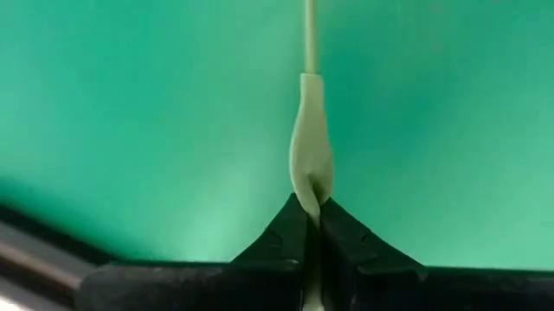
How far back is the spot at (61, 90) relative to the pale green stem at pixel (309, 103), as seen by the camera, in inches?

approximately 3.0 inches

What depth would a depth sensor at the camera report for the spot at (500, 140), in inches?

approximately 5.5 inches

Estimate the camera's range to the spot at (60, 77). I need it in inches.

approximately 6.3 inches

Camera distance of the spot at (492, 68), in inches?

approximately 5.1 inches

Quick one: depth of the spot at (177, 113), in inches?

approximately 6.2 inches

